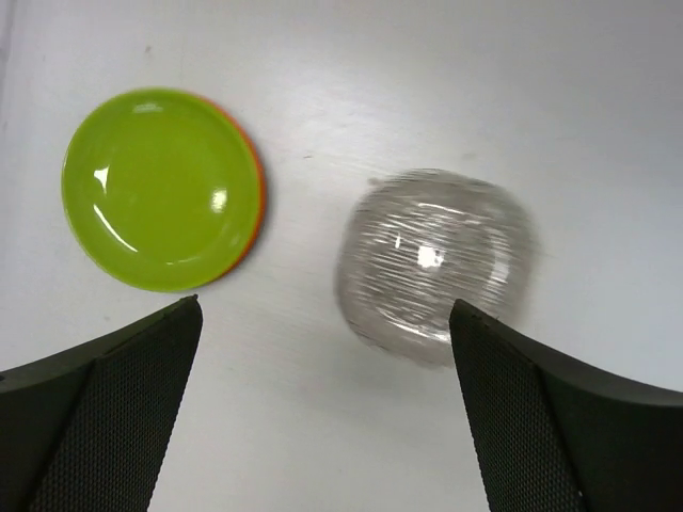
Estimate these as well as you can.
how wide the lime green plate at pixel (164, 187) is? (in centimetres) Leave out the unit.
16.3
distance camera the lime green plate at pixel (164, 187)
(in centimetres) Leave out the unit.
33.8
